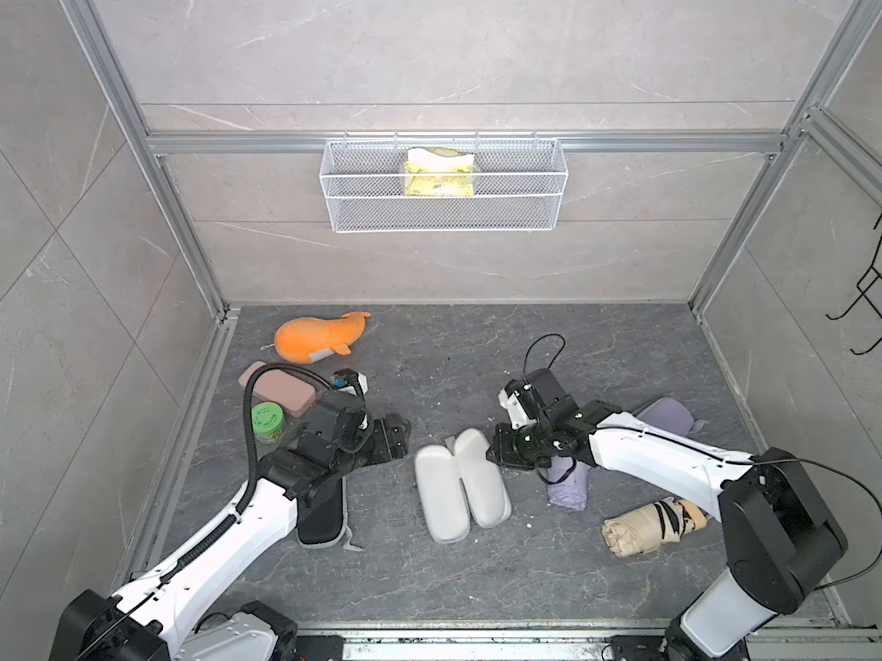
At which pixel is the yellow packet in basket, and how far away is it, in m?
(430, 171), 0.888 m
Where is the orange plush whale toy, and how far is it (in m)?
(300, 341), 1.091 m
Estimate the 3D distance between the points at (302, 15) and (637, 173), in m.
0.67
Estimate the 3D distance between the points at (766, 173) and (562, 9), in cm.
52.3
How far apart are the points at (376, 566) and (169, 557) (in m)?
0.44
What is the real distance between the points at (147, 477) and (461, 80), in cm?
95.4
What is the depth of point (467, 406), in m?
1.05
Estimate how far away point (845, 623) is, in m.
0.83
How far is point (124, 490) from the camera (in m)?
0.90
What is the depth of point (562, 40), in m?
0.81
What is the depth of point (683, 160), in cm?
98.0
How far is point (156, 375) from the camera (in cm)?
101.5
